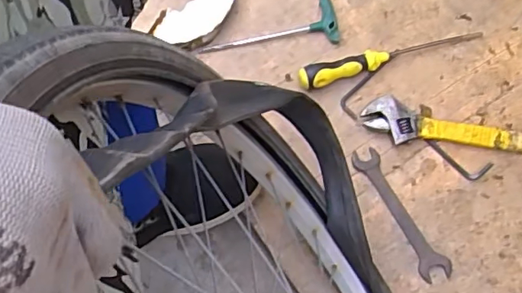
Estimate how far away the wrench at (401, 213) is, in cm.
65.6
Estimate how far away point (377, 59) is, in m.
0.693
